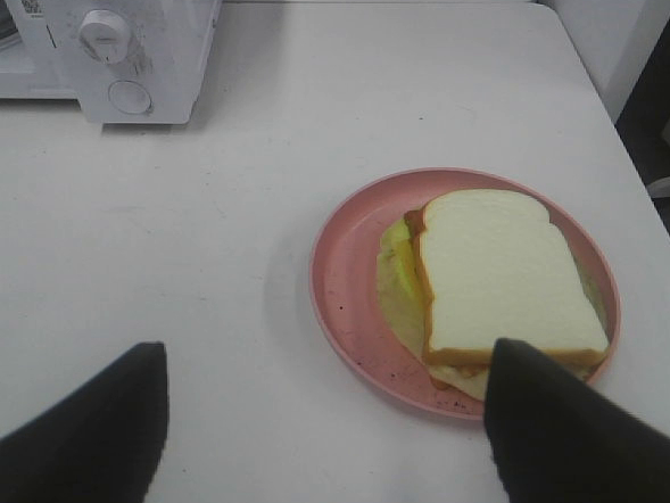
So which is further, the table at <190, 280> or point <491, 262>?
The table at <190, 280>.
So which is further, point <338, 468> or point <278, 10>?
Point <278, 10>.
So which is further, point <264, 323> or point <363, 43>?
Point <363, 43>.
